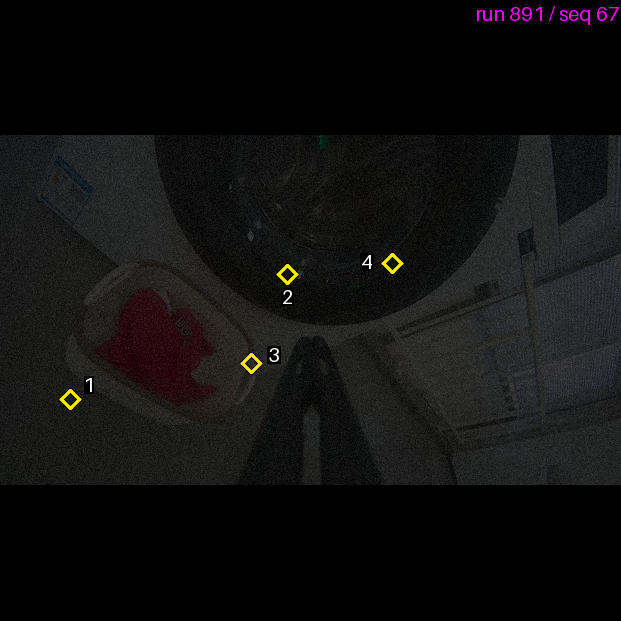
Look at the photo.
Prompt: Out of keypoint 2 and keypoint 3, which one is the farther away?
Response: Keypoint 3.

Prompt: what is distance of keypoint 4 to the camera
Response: 40.9 cm.

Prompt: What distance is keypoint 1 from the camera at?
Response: 36.1 cm.

